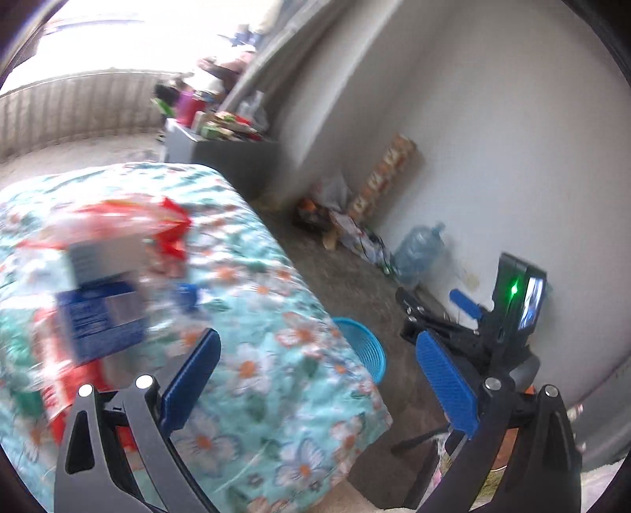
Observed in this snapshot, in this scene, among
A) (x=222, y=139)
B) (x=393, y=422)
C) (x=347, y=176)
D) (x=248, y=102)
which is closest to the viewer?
(x=393, y=422)

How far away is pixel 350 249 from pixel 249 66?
139.5 centimetres

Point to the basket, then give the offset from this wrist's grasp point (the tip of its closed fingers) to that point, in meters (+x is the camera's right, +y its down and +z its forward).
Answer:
[365, 349], offset (0.171, 0.258, 0.663)

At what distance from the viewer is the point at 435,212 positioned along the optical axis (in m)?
1.591

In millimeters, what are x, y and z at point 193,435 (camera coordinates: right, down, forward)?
(-121, 169, 173)

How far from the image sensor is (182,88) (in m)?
1.163

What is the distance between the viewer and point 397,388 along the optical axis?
94.3cm

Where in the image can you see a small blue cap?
[189,296]

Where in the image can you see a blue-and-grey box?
[99, 312]

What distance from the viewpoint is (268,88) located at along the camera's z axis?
3.957 ft

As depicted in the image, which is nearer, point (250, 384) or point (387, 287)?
point (250, 384)

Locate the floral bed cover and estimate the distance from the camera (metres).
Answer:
(276, 355), 0.294 metres

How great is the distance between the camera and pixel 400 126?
1.536m

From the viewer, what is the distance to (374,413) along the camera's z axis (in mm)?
294

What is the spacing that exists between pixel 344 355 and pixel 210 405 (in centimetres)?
20.0

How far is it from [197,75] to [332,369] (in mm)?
1729

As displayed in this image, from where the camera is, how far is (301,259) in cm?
130.0

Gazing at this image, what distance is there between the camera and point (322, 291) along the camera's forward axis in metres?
1.188

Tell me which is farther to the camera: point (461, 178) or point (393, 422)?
point (461, 178)

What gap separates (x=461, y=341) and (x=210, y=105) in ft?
4.449

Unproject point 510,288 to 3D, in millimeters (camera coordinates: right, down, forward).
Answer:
(147, 18, 139)
